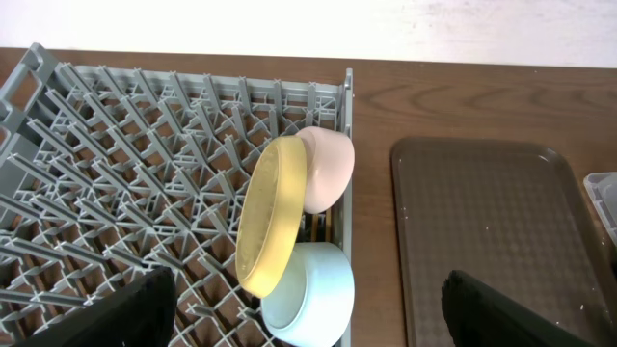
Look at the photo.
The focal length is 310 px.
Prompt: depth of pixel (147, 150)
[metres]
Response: 0.492 metres or so.

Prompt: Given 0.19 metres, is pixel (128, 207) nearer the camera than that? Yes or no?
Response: No

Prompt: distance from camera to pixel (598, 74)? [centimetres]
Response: It's about 63.8 centimetres away.

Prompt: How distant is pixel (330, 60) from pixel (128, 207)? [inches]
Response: Somewhere around 17.5 inches.

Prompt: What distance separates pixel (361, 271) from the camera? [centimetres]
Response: Depth: 43.7 centimetres.

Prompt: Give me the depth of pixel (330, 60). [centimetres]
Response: Close to 62.3 centimetres.

